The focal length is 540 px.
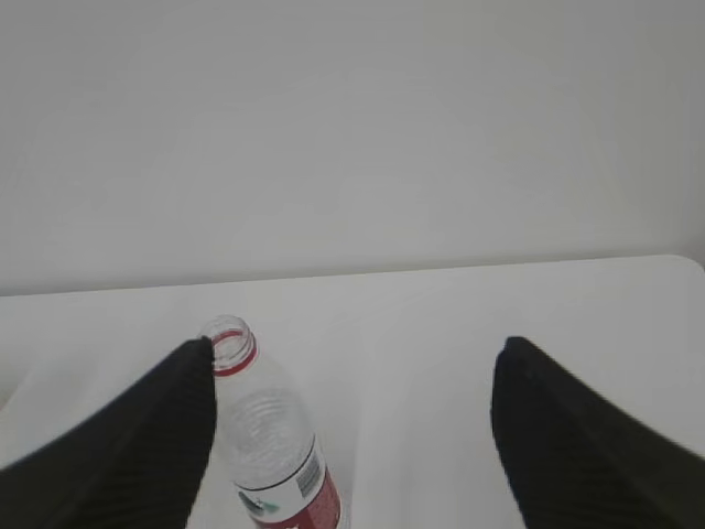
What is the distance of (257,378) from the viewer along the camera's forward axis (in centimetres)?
30.9

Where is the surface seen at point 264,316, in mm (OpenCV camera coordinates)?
(-105, 84, 630)

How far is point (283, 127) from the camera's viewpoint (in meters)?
0.567

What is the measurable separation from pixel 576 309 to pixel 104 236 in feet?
1.844

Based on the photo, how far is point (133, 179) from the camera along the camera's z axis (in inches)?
24.55

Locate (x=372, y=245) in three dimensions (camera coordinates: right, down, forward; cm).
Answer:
(2.2, 0.1, 65.5)

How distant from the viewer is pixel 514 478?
4.11 inches

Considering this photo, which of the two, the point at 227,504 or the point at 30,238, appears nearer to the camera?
the point at 227,504

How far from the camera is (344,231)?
25.41 inches

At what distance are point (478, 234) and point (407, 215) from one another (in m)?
0.087

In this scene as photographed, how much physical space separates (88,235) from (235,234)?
7.43 inches

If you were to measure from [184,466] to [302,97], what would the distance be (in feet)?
1.594

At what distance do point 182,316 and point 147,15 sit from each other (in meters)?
0.334

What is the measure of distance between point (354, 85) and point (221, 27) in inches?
5.30

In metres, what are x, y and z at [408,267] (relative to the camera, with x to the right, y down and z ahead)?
(0.066, 0.028, 0.671)

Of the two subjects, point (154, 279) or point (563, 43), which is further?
point (154, 279)

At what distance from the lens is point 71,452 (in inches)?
2.90

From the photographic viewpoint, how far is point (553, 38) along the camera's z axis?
19.31 inches

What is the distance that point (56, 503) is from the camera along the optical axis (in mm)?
64

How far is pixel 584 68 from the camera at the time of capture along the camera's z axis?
505 mm

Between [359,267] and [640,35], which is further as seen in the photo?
[359,267]
